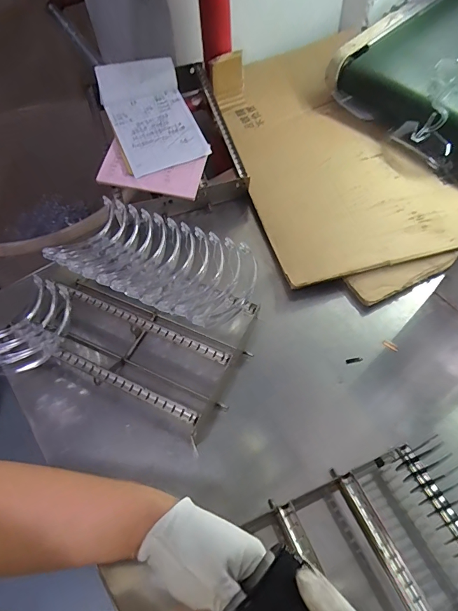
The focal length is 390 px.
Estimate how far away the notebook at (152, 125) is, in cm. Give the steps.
Edges: (126, 62), (172, 167)
Actual size ~ 21.6 cm
Size in pixels = sqrt((172 - 126)**2 + (167 - 62)**2) = 115 px
Distance = focal length * actual size / size in pixels = 390 * 21.6 / 115 = 73.3 cm
